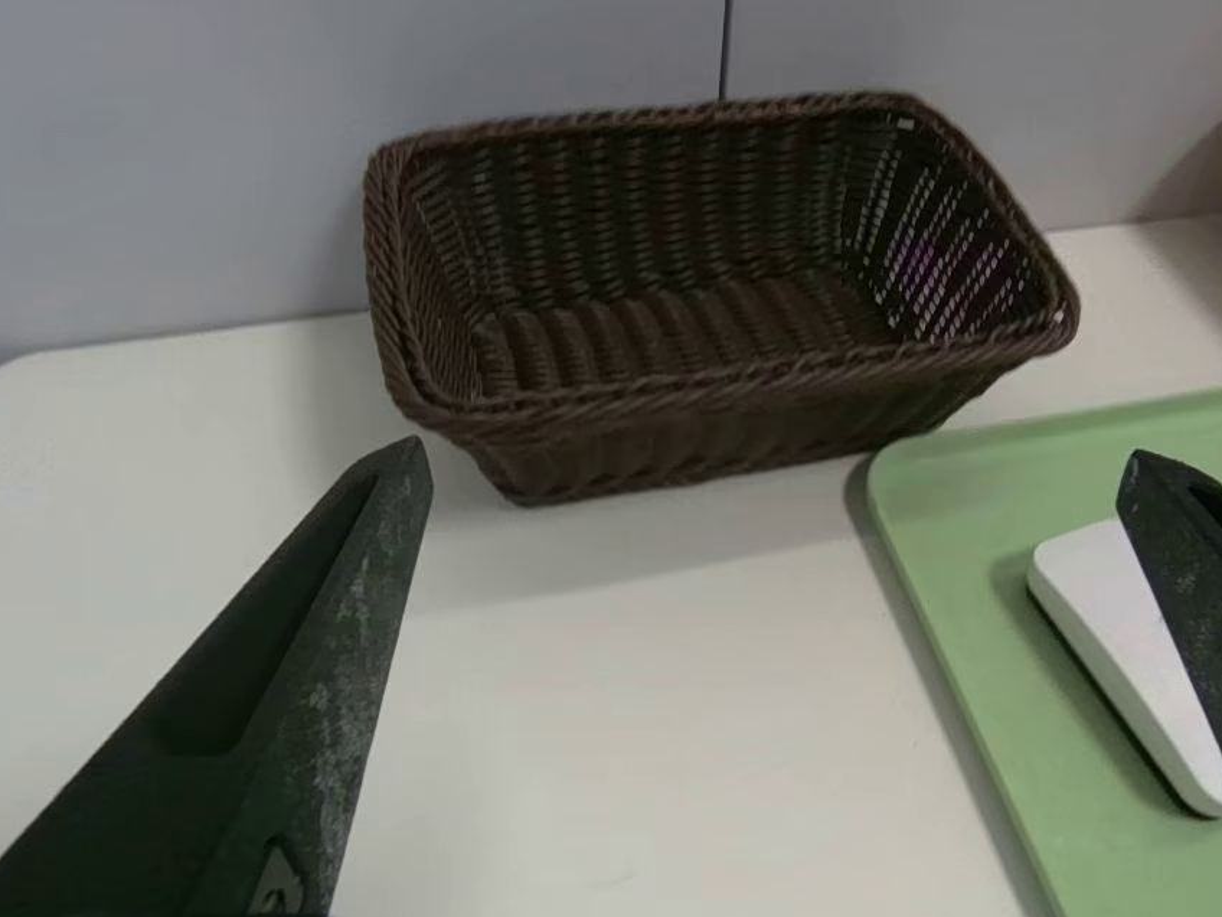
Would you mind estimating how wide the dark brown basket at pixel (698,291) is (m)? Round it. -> 0.19
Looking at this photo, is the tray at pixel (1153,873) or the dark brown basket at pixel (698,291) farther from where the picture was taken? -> dark brown basket
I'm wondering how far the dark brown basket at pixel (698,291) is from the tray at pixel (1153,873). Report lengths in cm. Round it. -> 36
